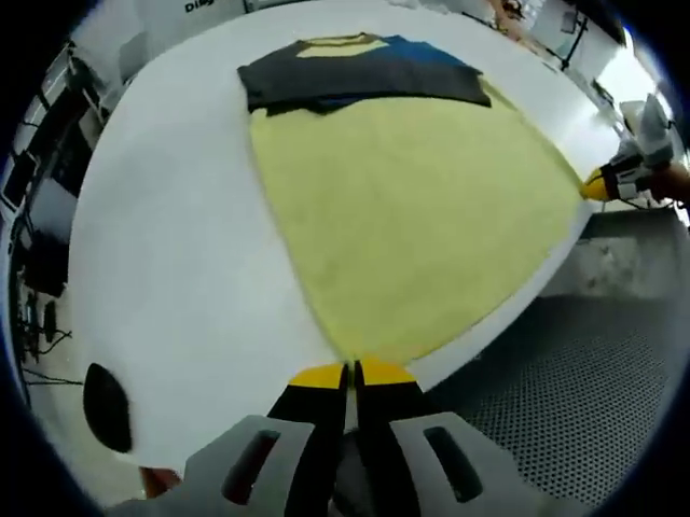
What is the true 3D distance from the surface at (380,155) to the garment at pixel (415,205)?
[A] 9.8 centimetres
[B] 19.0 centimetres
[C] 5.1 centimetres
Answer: C
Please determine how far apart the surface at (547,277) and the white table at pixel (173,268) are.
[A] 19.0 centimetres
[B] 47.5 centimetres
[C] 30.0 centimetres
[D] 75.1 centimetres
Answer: C
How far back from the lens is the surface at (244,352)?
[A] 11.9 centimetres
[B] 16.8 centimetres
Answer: A
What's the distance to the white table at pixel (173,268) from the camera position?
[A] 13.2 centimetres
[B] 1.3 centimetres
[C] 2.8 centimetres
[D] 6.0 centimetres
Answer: A
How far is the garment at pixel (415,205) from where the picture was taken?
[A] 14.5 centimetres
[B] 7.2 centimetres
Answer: A
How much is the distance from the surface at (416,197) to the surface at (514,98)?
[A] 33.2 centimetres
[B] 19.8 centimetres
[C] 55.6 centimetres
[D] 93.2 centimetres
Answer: A
